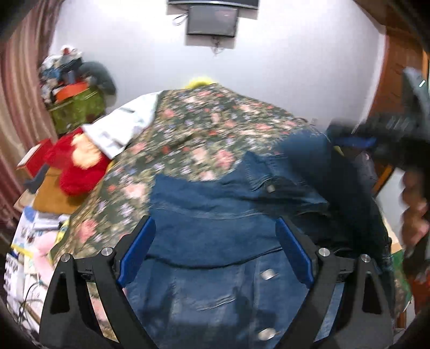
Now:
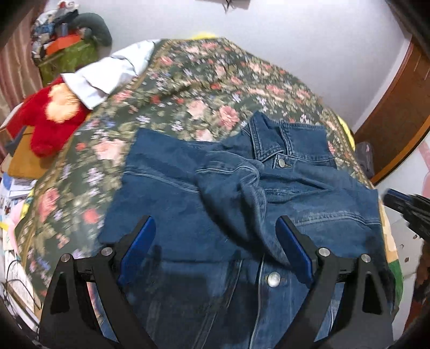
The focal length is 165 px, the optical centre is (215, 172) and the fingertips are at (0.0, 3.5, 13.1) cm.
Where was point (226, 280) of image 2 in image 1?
[233, 279]
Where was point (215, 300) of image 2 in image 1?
[224, 295]
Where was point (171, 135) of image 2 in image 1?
[181, 178]
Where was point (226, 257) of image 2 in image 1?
[232, 262]
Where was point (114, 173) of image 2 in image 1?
[142, 207]
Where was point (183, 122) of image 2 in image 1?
[189, 167]
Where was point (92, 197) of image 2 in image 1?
[126, 225]
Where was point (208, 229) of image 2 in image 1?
[215, 242]
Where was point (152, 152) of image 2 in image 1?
[168, 192]
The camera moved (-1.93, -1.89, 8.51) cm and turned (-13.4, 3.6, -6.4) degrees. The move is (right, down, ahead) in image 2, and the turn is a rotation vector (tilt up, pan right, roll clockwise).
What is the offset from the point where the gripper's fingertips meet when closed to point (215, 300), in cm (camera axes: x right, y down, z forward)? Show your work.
Same point in image 1: (224, 295)
Lens distortion: significant, but it mostly cancels in the depth
With the camera's turn undone = (224, 295) rotated by (13.4, -3.6, 6.4) degrees = (203, 243)
Parallax in y = 243 − 300 = -57 px
Pixels from centre = 243 − 172 = 71 px
Depth = (focal length × move down − pixels from centre × move ahead) ÷ parallax = (165 × (-1.89) − 71 × 8.51) ÷ (-57) = (-311.85 − 604.21) ÷ (-57) = -916.06 ÷ (-57) = 16.1 cm
Right of the camera ≈ 0.0 cm
Down from the camera ≈ 15.9 cm
From the fingertips = (right, down, depth) − fingertips = (0.0, 15.9, 16.1) − (0.0, 3.5, 13.1) = (0.0, 12.4, 3.0) cm
If I closed now, would that point be between the fingertips? no
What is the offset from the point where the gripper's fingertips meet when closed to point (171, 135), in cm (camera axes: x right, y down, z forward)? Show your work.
Same point in image 1: (181, 178)
Lens distortion: small
With the camera's turn undone = (181, 178) rotated by (13.4, -3.6, 6.4) degrees = (171, 134)
Parallax in y = 134 − 135 = -1 px, too small to triangulate
Depth ≈ 30.6 cm
Right of the camera ≈ -8.5 cm
Down from the camera ≈ -7.2 cm
From the fingertips = (right, down, depth) − fingertips = (-8.5, -7.2, 30.6) − (0.0, 3.5, 13.1) = (-8.5, -10.7, 17.5) cm
If I closed now, would that point be between the fingertips? no
